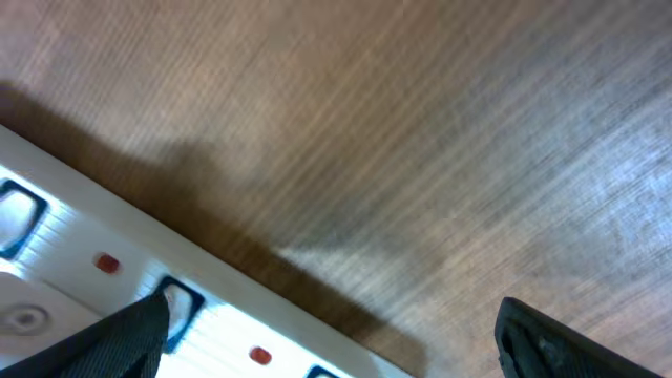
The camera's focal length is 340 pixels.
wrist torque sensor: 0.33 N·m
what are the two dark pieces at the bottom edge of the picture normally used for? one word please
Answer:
gripping
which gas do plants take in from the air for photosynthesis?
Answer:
carbon dioxide
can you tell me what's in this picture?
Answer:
a white panel with dark-rimmed openings and small red dots sits on a brown wood-grain surface, with two dark gripper fingers at the bottom edge.
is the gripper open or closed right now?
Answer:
it looks open
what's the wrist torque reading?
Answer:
the wrist torque is 0.33 N·m.
What distance separates the point at (586, 96) from the camera? Measure in centimeters. Roughly is fine. Just the number.
Answer:
10
